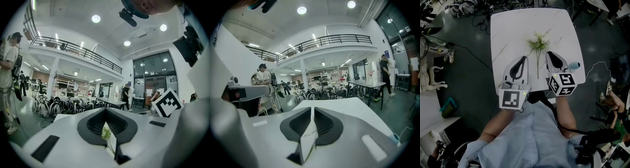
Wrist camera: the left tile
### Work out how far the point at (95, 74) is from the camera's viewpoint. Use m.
approx. 4.20 m

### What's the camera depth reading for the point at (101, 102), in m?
approx. 2.58 m

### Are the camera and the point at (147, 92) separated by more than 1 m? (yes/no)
yes

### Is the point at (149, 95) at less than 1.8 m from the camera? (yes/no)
no

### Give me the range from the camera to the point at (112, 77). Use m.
approx. 4.54 m

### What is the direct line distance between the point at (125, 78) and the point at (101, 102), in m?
approx. 3.34 m

